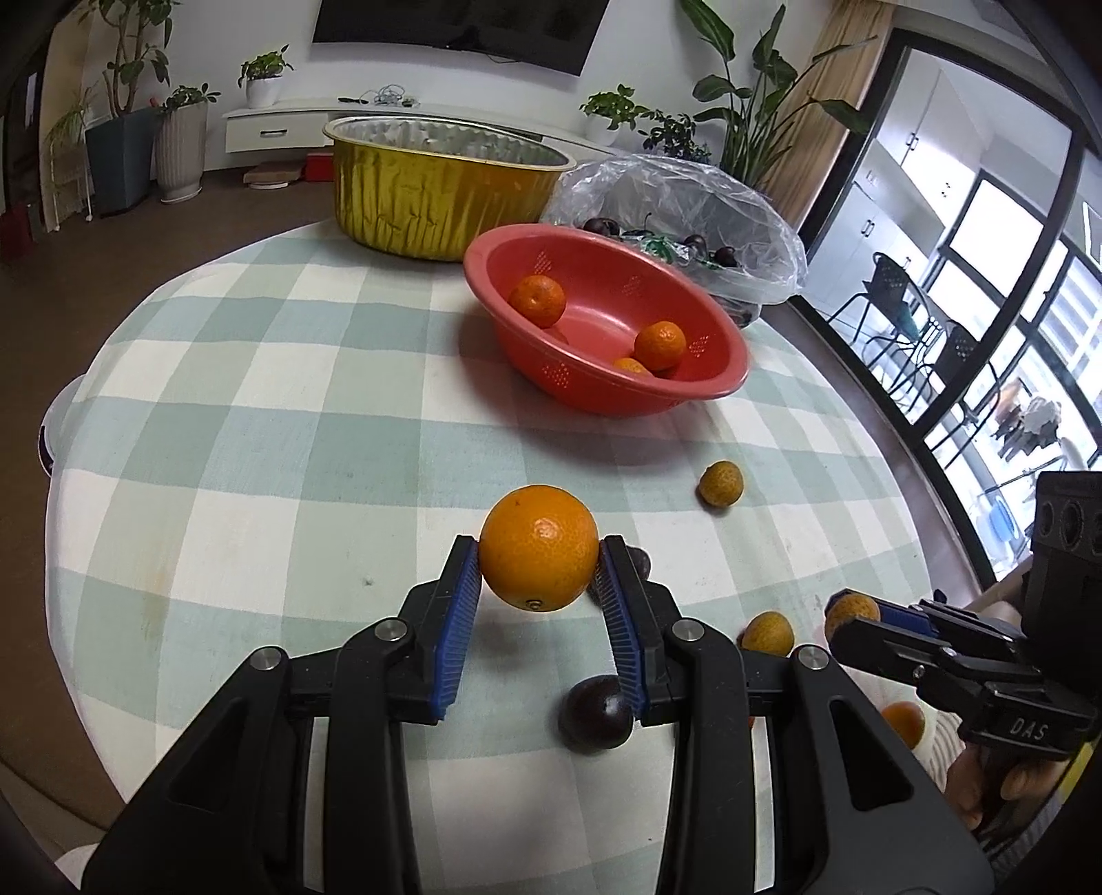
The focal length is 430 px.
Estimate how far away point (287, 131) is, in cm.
127.0
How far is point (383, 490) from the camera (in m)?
0.18
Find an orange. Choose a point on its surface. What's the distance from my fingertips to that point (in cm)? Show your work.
Where the fingertips would meet: pixel (536, 552), depth: about 13.1 cm
Orange: pixel (539, 547), depth: about 10.8 cm
Forward = object depth - fingertip depth = 10.8 - 13.1 = -2.3 cm
Right of the fingertips: about 0.1 cm
Down from the fingertips: about -0.7 cm
Total distance = sqrt(forward^2 + right^2 + down^2) = sqrt((-2.3)^2 + 0.1^2 + (-0.7)^2) = 2.4 cm
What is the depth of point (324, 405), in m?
0.20
